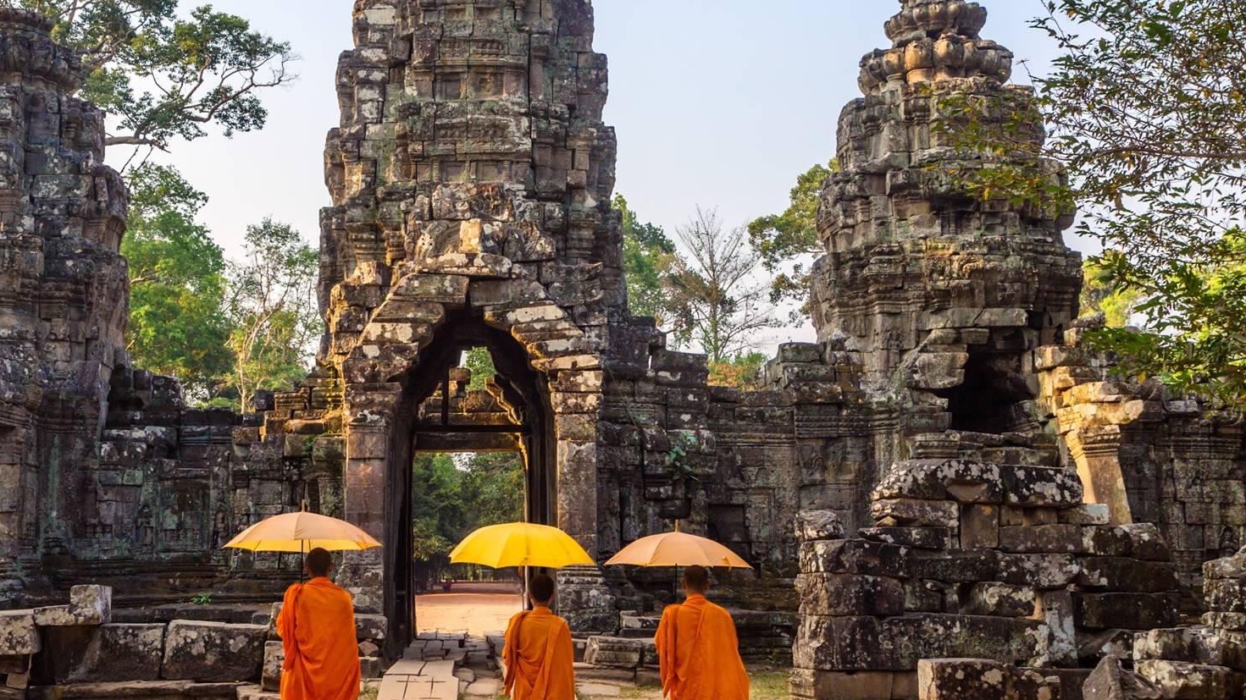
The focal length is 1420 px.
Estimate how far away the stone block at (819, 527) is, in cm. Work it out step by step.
Edges: (794, 527), (842, 523)
Actual span: about 32.5 cm
Apparent span = sqrt((842 - 794)^2 + (527 - 523)^2) = 48 px
Distance from the camera = focal length * actual span / apparent span = 1420 * 32.5 / 48 = 961.5 cm
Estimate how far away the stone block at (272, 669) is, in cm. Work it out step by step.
Edges: (275, 640), (270, 691)
Actual span: about 34.0 cm
Apparent span = sqrt((275 - 270)^2 + (691 - 640)^2) = 51 px
Distance from the camera = focal length * actual span / apparent span = 1420 * 34.0 / 51 = 946.7 cm
